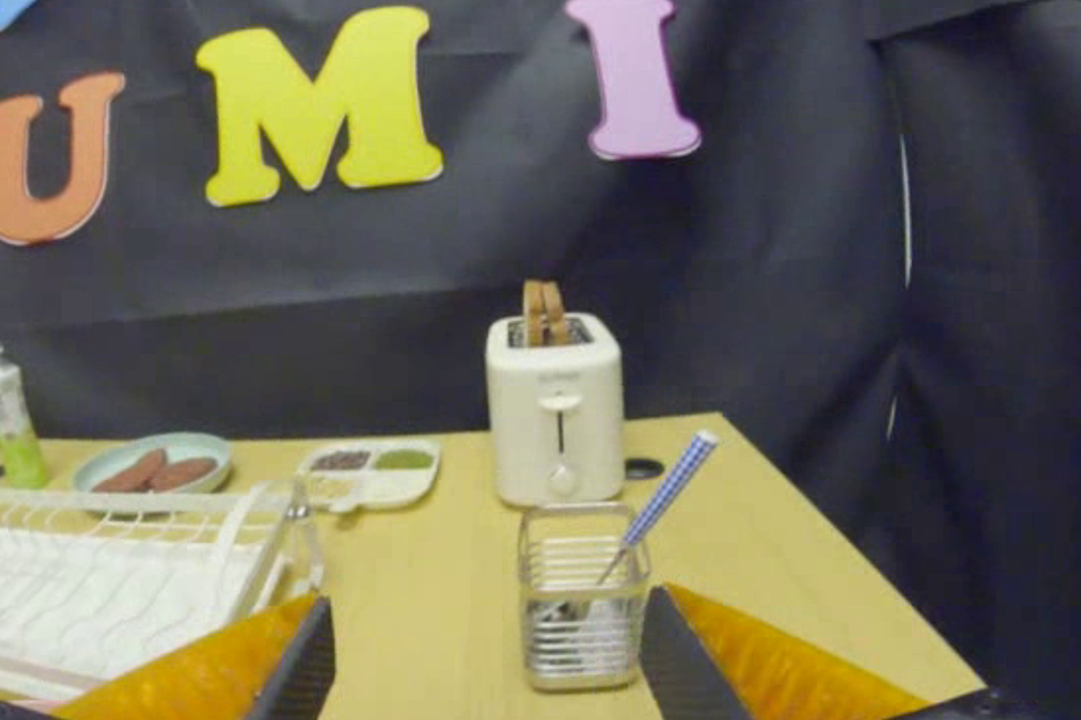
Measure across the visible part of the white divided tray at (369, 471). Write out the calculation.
True size ≈ 14.4 cm
Edge pixels: (308, 478), (438, 471)
Size in pixels = √((438 − 308)² + (478 − 471)²) = 130 px
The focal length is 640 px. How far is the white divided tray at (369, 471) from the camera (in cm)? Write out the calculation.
Distance from the camera = focal length × true size ÷ size in pixels = 640 × 14.4 ÷ 130 = 70.9 cm
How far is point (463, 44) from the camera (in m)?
0.808
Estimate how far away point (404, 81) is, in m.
0.814
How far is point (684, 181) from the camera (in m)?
0.858
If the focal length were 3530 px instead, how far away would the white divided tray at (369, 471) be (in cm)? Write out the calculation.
Distance from the camera = focal length × true size ÷ size in pixels = 3530 × 14.4 ÷ 130 = 391.0 cm
